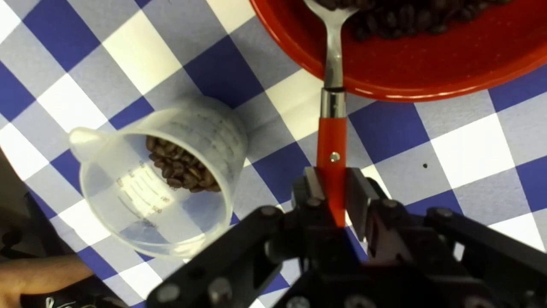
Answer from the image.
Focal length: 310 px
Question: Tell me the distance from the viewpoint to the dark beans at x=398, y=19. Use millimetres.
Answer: 170

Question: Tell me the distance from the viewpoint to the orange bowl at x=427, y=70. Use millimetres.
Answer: 165

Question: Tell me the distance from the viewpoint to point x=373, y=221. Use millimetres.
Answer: 121

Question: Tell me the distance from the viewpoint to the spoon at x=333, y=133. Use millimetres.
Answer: 159

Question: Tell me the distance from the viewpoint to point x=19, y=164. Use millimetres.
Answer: 284

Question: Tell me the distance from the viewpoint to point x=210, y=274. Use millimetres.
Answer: 90

